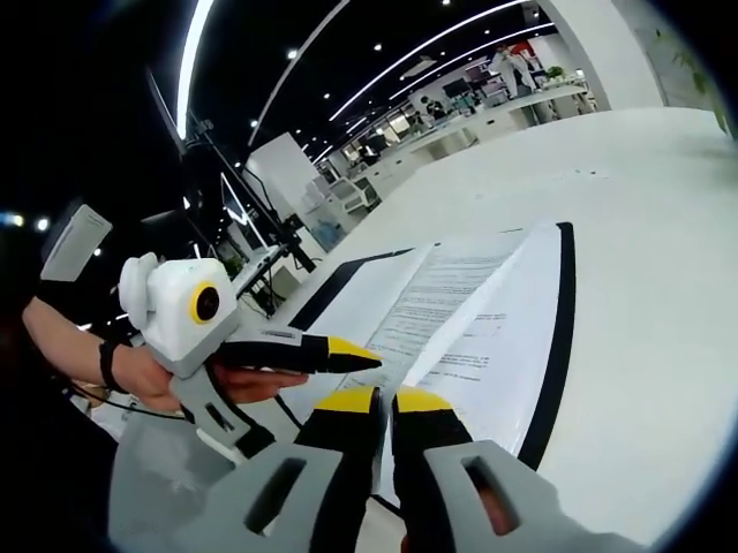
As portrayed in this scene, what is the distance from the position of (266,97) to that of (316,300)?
413.0cm

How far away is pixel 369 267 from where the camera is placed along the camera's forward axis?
0.454m

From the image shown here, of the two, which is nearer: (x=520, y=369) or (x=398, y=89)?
(x=520, y=369)

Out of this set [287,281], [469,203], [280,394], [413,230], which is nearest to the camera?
[280,394]

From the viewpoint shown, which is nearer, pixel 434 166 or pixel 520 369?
pixel 520 369

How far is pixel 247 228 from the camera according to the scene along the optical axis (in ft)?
1.960

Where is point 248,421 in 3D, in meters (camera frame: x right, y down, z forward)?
(-0.079, 0.084, 0.115)

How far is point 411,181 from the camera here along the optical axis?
916 millimetres

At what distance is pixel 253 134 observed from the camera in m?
3.454

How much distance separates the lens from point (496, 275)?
226 millimetres

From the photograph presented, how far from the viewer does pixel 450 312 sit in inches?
8.98

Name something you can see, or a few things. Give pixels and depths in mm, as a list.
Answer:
- printed page [444,300]: 248 mm

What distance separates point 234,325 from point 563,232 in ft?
1.111

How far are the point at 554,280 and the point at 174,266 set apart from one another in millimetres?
294

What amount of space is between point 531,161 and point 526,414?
0.508 meters

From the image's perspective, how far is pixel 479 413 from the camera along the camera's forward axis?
132 millimetres

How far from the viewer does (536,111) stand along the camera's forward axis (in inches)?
105.63

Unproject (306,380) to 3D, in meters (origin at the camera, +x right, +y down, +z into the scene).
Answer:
(-0.068, 0.093, 0.210)
